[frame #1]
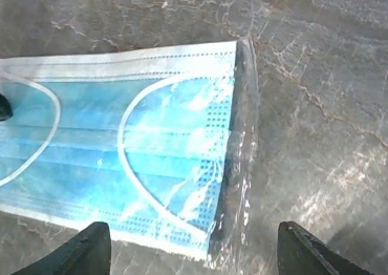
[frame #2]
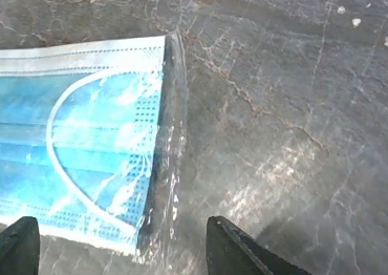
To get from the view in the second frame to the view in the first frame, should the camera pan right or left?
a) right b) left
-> b
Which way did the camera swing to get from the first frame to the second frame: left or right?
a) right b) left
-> a
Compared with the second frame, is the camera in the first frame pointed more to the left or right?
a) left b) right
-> a
